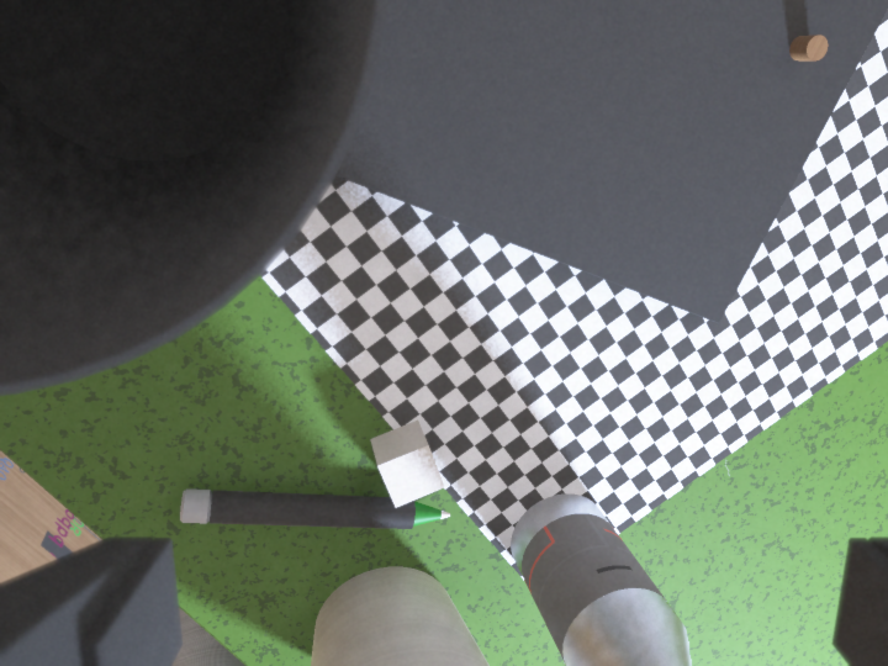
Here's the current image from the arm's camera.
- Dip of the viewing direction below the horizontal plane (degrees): 65°
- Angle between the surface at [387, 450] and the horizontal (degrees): 90°
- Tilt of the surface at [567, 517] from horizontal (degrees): 89°
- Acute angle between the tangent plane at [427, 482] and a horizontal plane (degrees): 0°
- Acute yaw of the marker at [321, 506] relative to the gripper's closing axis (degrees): 11°
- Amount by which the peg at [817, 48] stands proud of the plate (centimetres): 1 centimeter
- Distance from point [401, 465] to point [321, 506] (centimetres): 4 centimeters
